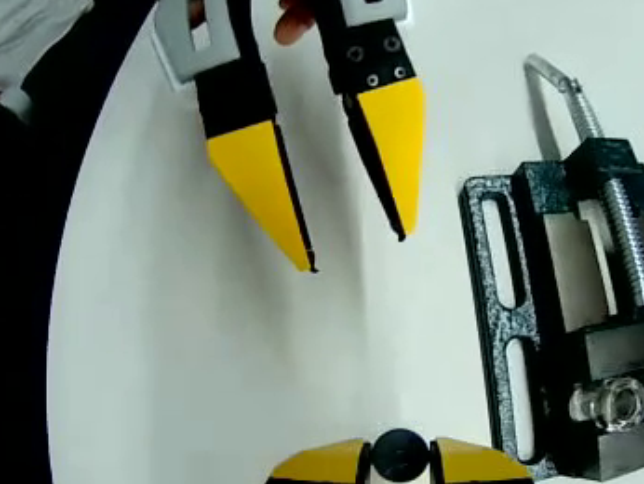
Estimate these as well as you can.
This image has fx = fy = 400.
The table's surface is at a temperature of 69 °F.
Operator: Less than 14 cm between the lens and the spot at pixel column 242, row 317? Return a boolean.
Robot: False
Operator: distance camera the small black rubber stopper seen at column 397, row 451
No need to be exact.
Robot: 11 cm
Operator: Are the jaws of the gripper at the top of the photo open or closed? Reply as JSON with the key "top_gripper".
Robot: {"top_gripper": "open"}
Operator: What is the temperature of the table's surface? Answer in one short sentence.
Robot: The table's surface is at 69 °F.
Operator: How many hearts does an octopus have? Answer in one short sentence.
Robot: An octopus has three hearts.
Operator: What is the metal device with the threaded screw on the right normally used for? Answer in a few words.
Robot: Clamping things firmly in place
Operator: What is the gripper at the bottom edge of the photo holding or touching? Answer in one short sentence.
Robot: It is holding a small object with a round black top.
